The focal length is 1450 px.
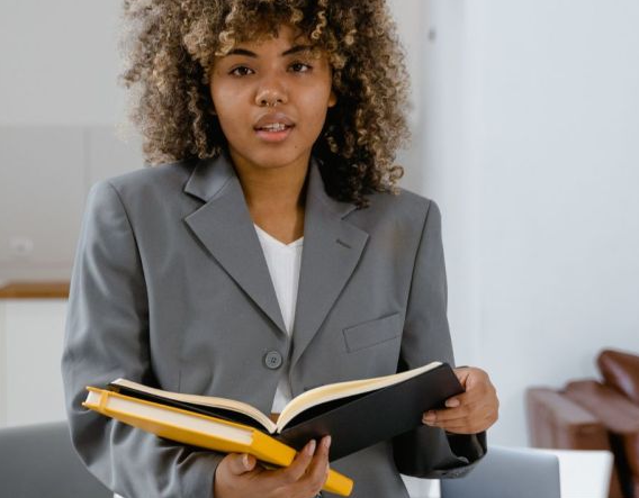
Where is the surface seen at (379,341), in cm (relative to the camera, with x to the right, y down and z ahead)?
(6, 10, 151)

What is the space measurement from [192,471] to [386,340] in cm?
28

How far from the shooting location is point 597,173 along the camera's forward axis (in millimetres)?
4762

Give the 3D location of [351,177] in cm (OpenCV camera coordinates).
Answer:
(3, -8, 162)

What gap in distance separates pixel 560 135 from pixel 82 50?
2385 millimetres

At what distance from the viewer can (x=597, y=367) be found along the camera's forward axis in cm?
470

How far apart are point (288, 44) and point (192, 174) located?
171 mm

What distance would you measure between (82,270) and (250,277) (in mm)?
174

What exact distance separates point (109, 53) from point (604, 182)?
244cm

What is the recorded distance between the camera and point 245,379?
146 centimetres

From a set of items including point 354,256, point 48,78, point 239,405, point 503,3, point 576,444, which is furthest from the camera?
point 48,78

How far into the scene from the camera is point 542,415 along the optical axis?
434cm

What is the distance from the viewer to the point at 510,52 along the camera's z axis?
4.73 meters

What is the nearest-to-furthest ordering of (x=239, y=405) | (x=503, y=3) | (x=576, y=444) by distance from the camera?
(x=239, y=405) < (x=576, y=444) < (x=503, y=3)

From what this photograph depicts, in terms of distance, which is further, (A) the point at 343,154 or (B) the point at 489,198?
(B) the point at 489,198

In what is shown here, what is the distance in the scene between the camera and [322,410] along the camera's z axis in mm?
1337

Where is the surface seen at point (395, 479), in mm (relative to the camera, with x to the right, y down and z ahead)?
(79, 241, 1521)

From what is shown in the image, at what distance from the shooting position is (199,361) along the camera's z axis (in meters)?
1.46

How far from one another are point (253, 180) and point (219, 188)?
6 cm

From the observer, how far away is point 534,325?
4801 millimetres

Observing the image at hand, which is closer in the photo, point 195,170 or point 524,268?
point 195,170

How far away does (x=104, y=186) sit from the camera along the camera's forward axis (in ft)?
4.99
